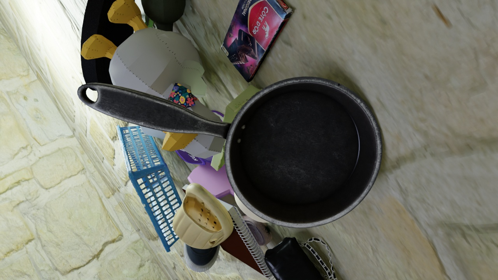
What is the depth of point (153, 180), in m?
0.96
